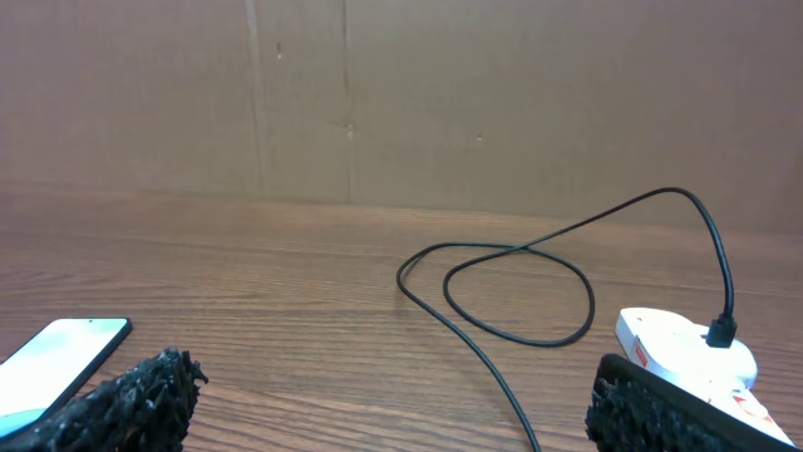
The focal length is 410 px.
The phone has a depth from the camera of thirty-three centimetres.
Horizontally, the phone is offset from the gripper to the left.
